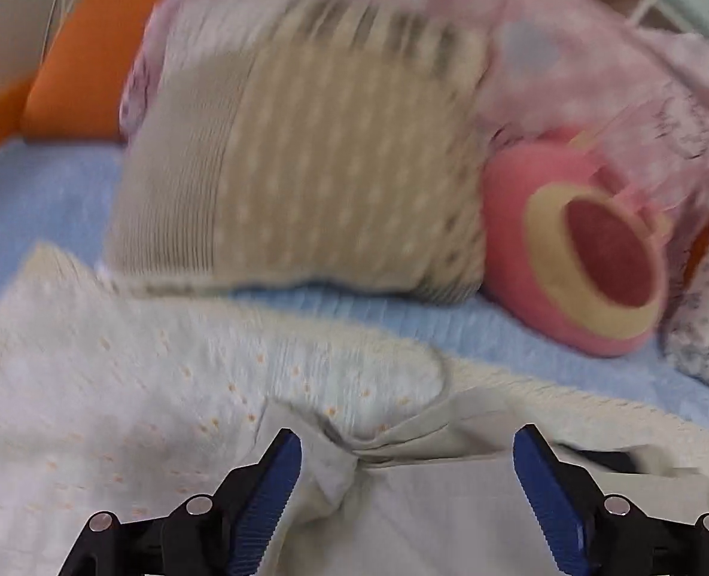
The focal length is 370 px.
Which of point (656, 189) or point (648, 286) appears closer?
point (648, 286)

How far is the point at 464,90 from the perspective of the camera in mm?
355

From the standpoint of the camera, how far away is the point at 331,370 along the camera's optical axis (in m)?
0.300

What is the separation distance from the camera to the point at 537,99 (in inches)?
17.12

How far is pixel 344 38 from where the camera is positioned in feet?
0.995

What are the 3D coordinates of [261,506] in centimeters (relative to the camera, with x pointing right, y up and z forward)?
(-2.4, -5.1, 7.6)

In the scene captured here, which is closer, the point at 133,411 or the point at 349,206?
the point at 133,411

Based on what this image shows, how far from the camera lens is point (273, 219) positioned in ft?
1.039

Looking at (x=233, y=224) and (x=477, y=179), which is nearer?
(x=233, y=224)

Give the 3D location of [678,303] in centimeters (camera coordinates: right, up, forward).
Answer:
(61.9, -0.6, 50.8)

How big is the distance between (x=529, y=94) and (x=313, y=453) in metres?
0.519

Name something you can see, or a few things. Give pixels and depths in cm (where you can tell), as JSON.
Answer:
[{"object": "beige cushion", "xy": [311, 184], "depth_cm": 30.8}, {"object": "cream garment", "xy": [119, 405], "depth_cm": 23.0}, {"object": "orange-framed bed", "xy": [84, 70]}, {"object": "pink blanket", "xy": [460, 5]}, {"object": "round pink plush", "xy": [574, 262], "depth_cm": 36.6}]

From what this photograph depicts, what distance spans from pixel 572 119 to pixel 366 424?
50.7cm

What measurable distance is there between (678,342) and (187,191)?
2.524 feet

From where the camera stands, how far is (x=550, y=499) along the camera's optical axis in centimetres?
7.0

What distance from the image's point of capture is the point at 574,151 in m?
0.394

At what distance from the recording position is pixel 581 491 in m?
0.063

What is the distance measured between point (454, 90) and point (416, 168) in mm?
117
